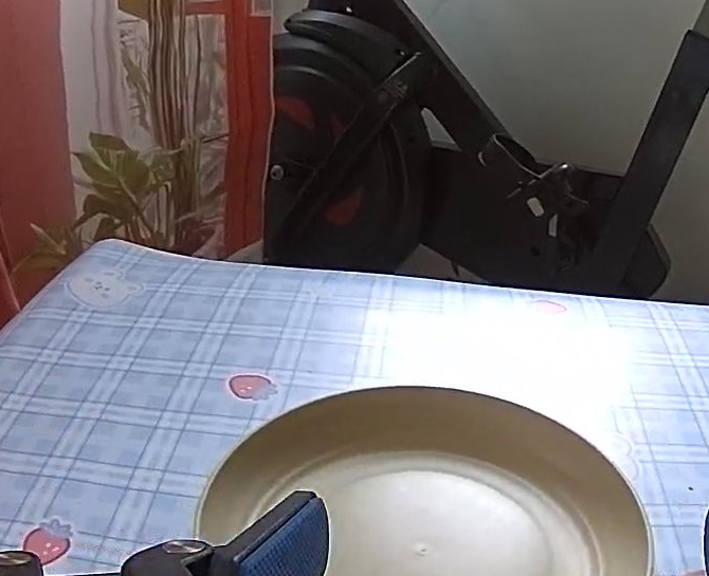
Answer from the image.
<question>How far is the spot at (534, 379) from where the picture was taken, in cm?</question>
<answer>46.7 cm.</answer>
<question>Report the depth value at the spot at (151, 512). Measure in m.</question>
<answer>I'd say 0.362 m.</answer>
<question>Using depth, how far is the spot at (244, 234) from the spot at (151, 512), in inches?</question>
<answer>About 37.5 in.</answer>
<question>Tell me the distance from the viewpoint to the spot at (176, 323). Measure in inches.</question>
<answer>It's about 20.5 in away.</answer>
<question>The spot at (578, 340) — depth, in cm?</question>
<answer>Depth: 51.0 cm.</answer>
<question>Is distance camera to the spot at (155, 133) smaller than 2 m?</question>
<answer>yes</answer>
